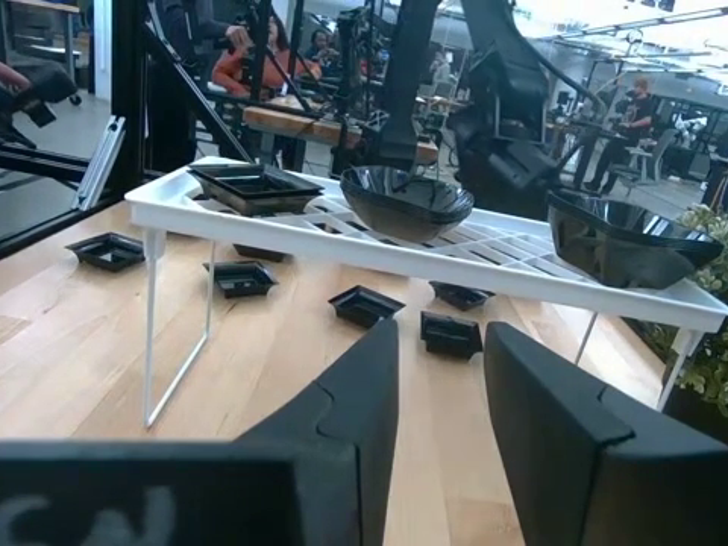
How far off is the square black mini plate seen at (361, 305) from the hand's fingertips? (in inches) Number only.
15.1
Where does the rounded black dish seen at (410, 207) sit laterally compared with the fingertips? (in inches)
left by 0.1
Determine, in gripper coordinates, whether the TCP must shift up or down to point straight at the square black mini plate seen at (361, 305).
down
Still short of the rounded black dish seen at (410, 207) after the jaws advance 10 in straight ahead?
No.
